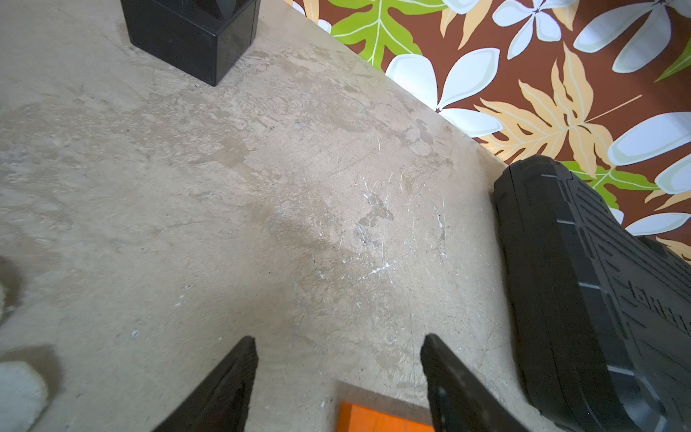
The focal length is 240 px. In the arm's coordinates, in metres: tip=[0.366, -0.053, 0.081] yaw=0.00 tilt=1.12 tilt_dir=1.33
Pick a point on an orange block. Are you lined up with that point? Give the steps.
Orange block: at (358, 419)
Spot straight below the gripper: (292, 362)
Offset right in the image: about 0.037 m
Offset up in the image: about -0.026 m
Image right, in the arm's axes = (cos(yaw), sin(yaw)) = (cos(0.00), sin(0.00)) = (1.000, 0.000)
Image up, in the arm's axes = (-sin(yaw), cos(yaw)) = (0.000, 1.000)
Move = offset right * image right + offset up * image up = 0.037 * (1.000, 0.000) + (-0.026) * (0.000, 1.000) = (0.037, -0.026) m
New position = tip + move = (0.366, -0.053) + (0.037, -0.026) = (0.403, -0.079) m
Length of the move = sqrt(0.037^2 + (-0.026)^2) = 0.045 m
Lined up (within 0.02 m)? 0.045 >= 0.02, so no
